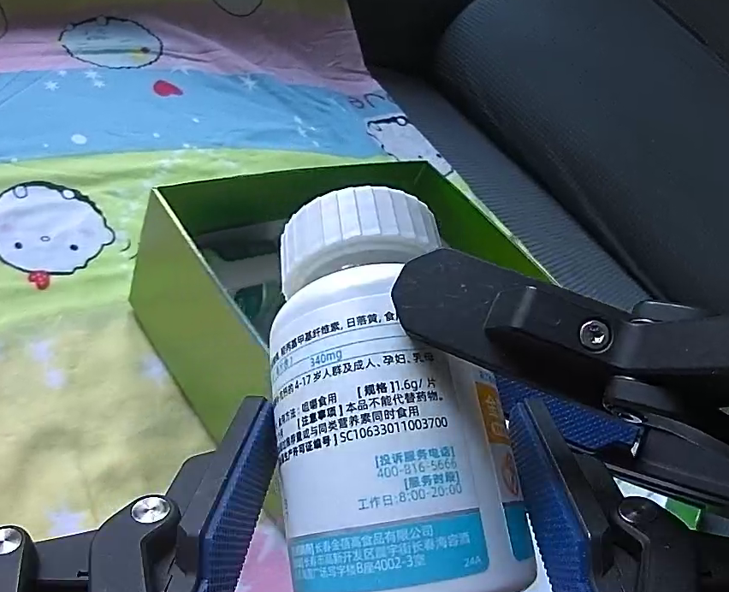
For this image, determine the depth of point (x=139, y=413). Use a full sentence.

The range from the camera to point (x=139, y=413) is 21.6 cm.

Which is the more distant of the white plastic pill bottle near (x=391, y=414) and point (x=589, y=163)? Use a full sentence.

Of the white plastic pill bottle near (x=391, y=414) and point (x=589, y=163), the more distant from the viewpoint is point (x=589, y=163).

Camera-to-point (x=62, y=199) range? Use a full sentence.

The scene depth at point (x=62, y=199) is 27.2 cm.

